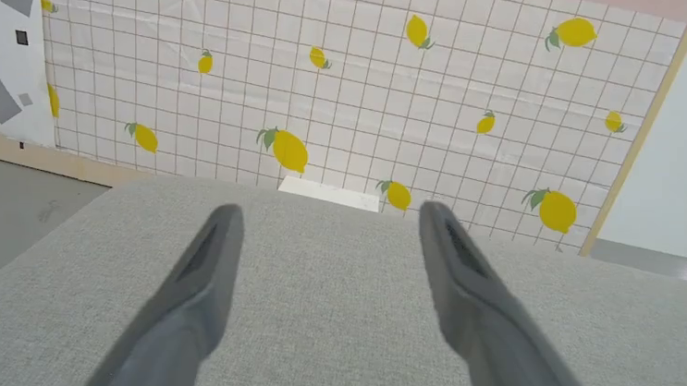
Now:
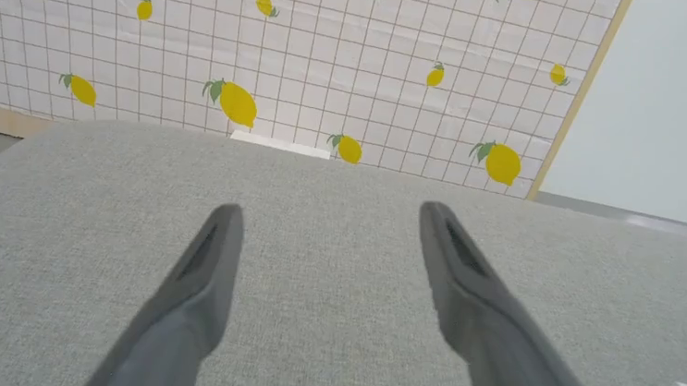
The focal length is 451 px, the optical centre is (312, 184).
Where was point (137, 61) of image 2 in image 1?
[196, 111]
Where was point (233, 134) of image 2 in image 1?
[285, 179]
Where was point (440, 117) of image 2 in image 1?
[491, 164]
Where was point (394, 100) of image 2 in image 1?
[444, 147]
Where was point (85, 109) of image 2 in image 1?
[147, 155]
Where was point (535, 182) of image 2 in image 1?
[593, 230]
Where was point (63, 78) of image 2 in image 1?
[128, 127]
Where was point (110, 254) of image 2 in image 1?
hidden
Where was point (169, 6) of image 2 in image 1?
[228, 60]
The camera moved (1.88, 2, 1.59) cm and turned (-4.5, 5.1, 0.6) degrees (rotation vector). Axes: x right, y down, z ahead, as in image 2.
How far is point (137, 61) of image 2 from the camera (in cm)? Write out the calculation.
Same point in image 1: (196, 111)
Lens distortion: small
Corrected for the turn = (196, 111) rotated by (4.5, -5.1, -0.6) degrees = (149, 73)
Shift in x = 149 − 137 = 12 px
Pixels from centre = 149 − 312 = -163 px
Depth = (focal length × move right − pixels from centre × move ahead) / shift = (451 × 1.88 − (-163) × 1.59) / 12 = (847.88 − (-259.17)) / 12 = 1107.05 / 12 = 92.3 cm
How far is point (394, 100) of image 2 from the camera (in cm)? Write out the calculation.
Same point in image 1: (444, 147)
Lens distortion: small
Corrected for the turn = (444, 147) rotated by (4.5, -5.1, -0.6) degrees = (402, 111)
Shift in y = 111 − 100 = 11 px
Pixels from centre = 111 − 184 = -73 px
Depth = (focal length × move down − pixels from centre × move ahead) / shift = (451 × 2 − (-73) × 1.59) / 11 = (902 − (-116.07)) / 11 = 1018.07 / 11 = 92.6 cm
